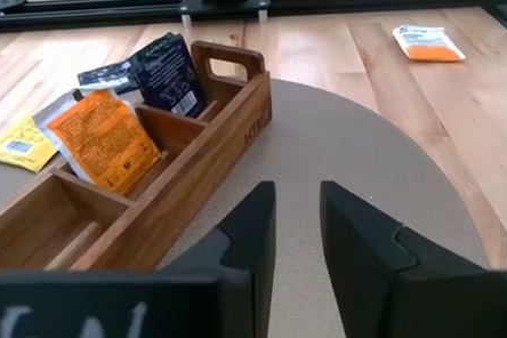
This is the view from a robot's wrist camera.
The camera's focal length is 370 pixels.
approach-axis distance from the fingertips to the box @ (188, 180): 117mm
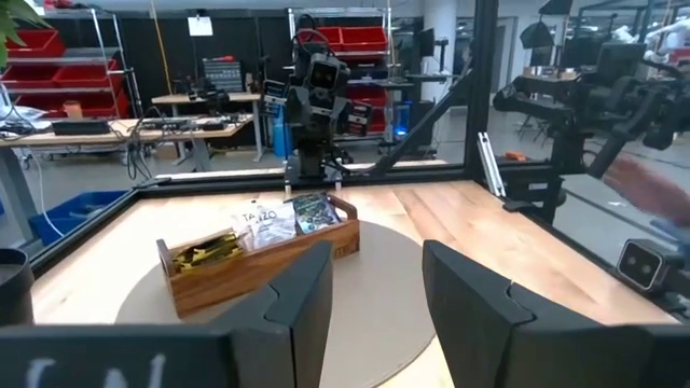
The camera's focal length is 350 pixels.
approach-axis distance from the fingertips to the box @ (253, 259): 253mm
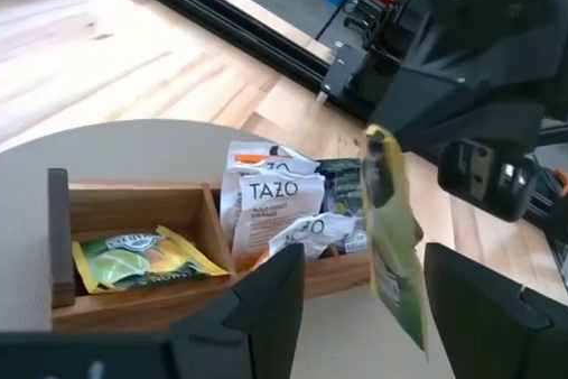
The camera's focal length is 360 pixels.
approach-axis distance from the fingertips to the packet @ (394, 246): 6mm
